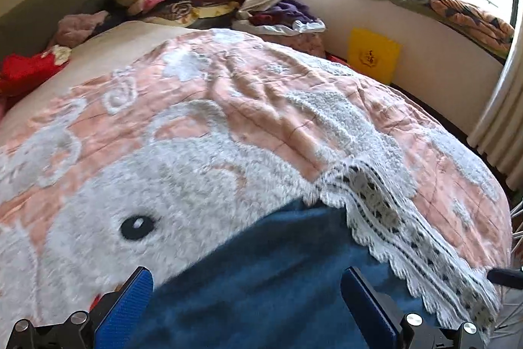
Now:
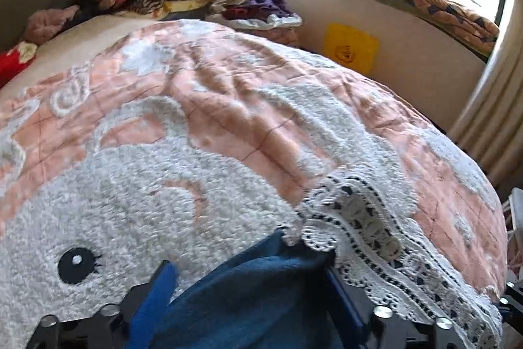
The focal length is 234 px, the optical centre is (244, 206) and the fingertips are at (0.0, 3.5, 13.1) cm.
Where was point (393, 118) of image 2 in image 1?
[401, 119]
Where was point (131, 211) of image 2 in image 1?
[186, 186]
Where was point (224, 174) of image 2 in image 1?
[259, 161]
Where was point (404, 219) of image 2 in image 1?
[402, 198]
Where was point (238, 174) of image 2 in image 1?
[270, 161]
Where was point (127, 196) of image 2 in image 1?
[182, 176]
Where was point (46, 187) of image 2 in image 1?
[107, 169]
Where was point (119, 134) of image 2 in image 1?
[170, 129]
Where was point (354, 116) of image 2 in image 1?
[365, 117]
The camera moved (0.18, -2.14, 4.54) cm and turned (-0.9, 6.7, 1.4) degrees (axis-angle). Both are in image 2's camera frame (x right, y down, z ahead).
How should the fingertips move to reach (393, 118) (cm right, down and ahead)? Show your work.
Same point in image 1: (401, 119)
Lens distortion: too large to triangulate
Depth ~ 21.8 cm
Right of the camera ~ 17.3 cm
Down from the camera ~ -10.2 cm
Offset = (right, down, depth) - fingertips = (17.3, -10.2, 21.8) - (0.0, 3.5, 13.1) = (17.3, -13.7, 8.7) cm
Between the fingers? no
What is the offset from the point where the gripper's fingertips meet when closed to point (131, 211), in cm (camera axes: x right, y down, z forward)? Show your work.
Same point in image 1: (186, 186)
Lens distortion: small
With the camera's turn undone = (186, 186) rotated by (0.9, -6.7, -1.4) degrees = (155, 183)
Parallax in y = 183 - 211 = -28 px
Pixels from centre = 183 - 206 = -23 px
Depth = (focal length * move down - pixels from centre * move ahead) / parallax = (234 * (-2.14) - (-23) * 4.54) / (-28) = (-500.76 - (-104.42)) / (-28) = -396.34 / (-28) = 14.2 cm
Right of the camera ~ -7.5 cm
Down from the camera ~ 0.4 cm
Offset = (right, down, depth) - fingertips = (-7.5, 0.4, 14.2) - (0.0, 3.5, 13.1) = (-7.5, -3.1, 1.1) cm
Between the fingers? no
